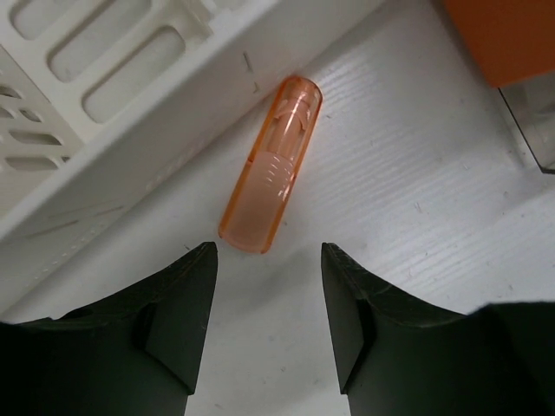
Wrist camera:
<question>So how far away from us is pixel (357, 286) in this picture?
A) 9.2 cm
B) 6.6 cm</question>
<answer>A</answer>
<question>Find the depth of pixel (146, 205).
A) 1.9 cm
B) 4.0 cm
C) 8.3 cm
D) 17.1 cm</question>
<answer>D</answer>
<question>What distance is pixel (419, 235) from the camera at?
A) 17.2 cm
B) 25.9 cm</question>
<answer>A</answer>
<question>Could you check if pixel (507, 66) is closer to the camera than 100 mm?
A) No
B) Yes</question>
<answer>A</answer>
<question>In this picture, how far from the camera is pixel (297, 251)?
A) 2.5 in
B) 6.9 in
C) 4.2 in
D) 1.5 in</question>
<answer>B</answer>
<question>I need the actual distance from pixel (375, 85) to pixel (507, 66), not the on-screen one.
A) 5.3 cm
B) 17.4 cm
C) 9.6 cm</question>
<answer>A</answer>
